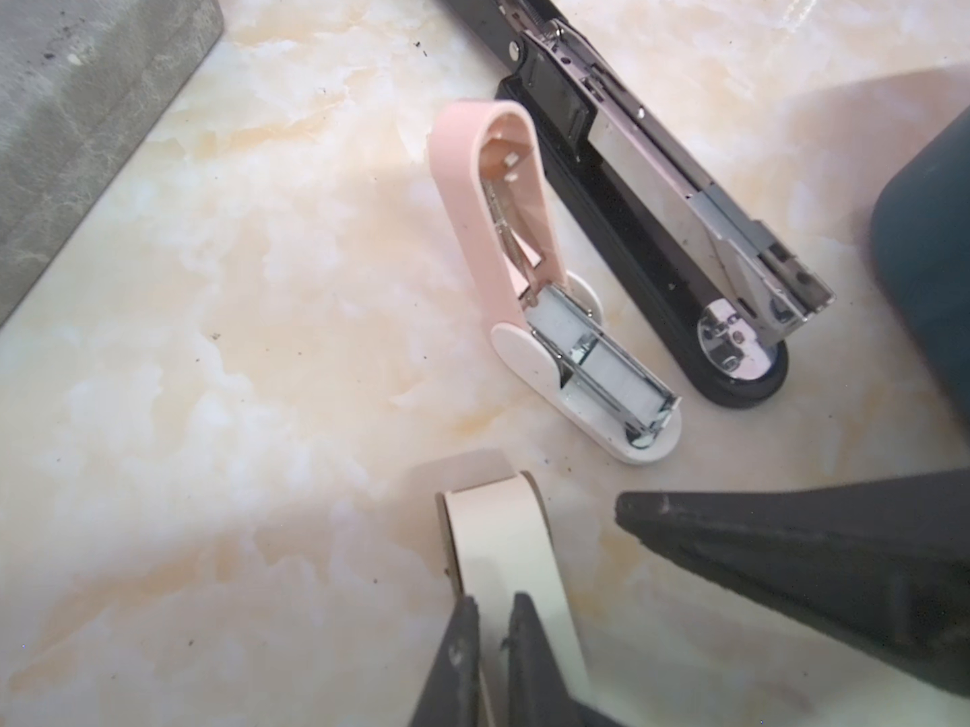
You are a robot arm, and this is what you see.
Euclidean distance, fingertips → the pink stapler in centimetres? 8.2 cm
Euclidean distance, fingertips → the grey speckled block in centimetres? 19.6 cm
